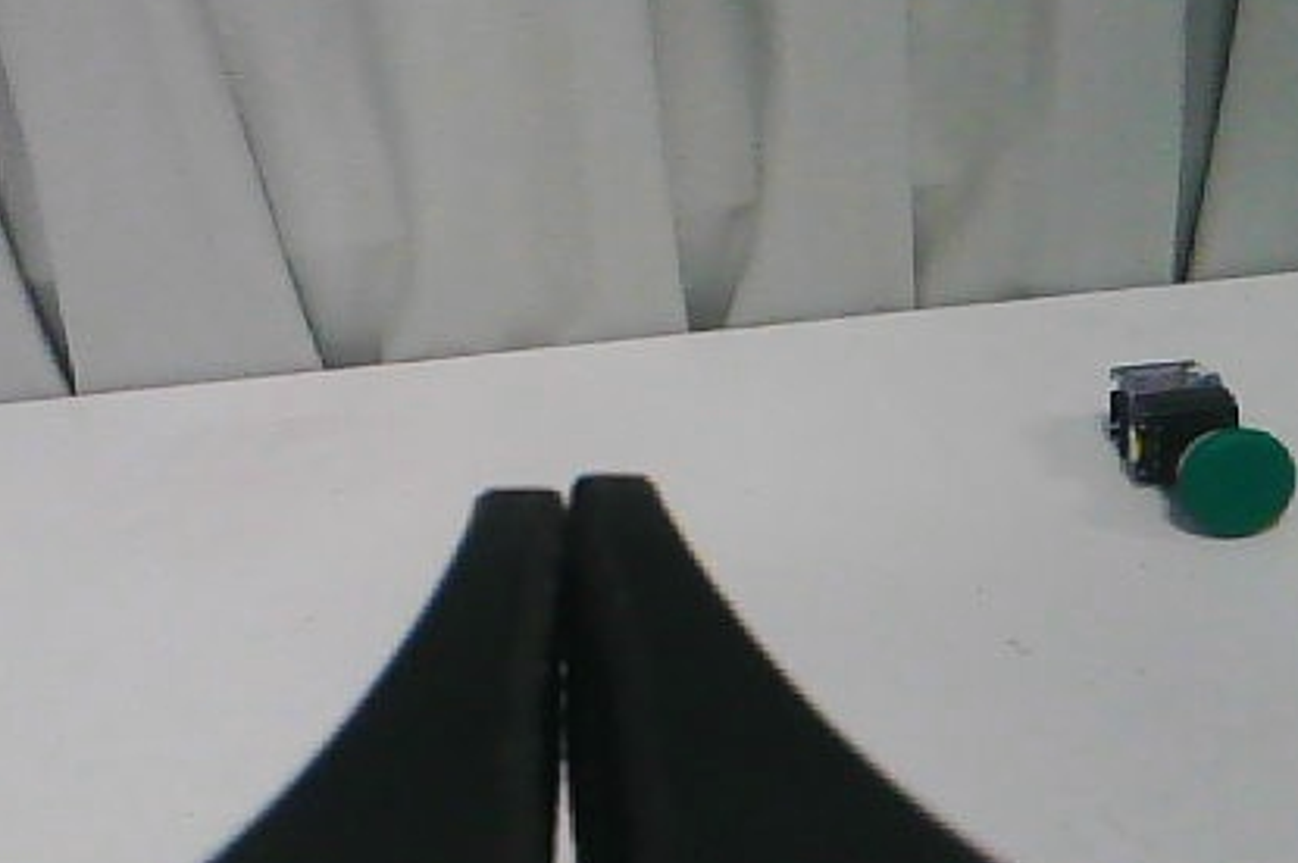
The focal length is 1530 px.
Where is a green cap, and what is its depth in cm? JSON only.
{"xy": [1237, 473], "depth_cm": 50.4}
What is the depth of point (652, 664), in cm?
9.1
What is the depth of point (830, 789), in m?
0.076
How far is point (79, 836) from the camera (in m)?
0.434
